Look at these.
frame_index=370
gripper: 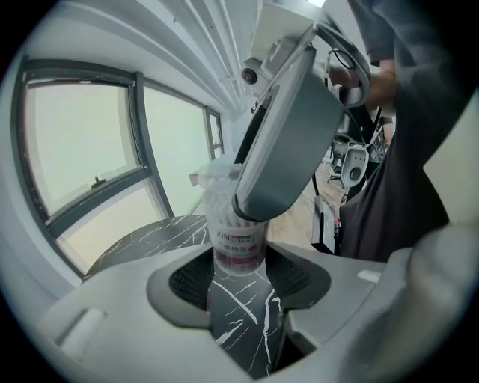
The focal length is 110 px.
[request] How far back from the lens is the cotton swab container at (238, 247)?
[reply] 0.084 m.
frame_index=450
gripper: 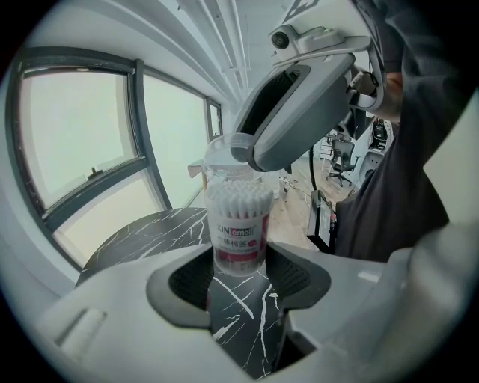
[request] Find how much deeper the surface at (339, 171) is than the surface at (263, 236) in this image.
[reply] 2.048 m.
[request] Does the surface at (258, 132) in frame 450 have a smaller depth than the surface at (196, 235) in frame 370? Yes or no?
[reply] Yes.
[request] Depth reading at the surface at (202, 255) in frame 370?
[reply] 0.084 m.
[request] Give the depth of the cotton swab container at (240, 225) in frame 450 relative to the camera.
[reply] 0.078 m.
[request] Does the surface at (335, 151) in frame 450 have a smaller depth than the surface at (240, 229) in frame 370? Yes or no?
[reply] No.
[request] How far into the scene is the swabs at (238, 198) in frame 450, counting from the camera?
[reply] 0.076 m.
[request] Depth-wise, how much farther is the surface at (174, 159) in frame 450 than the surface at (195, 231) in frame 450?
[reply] 0.861 m.
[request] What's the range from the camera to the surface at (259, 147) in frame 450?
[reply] 0.061 m.
